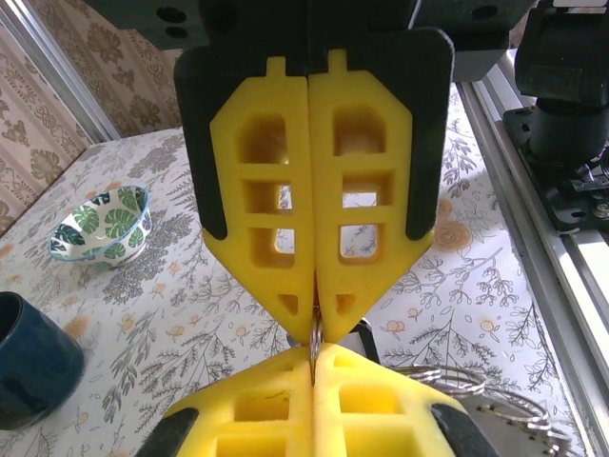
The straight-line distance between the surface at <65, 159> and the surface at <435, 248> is 28.3 in.
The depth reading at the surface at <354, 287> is 3.3 in.
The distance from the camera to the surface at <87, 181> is 25.2 in.
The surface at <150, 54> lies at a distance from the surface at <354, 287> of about 28.9 in.
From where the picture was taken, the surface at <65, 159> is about 28.2 in away.
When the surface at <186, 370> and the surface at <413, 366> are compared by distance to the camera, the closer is the surface at <413, 366>.
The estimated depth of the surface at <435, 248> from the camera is 13.4 in.
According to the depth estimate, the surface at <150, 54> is 26.3 in from the camera.
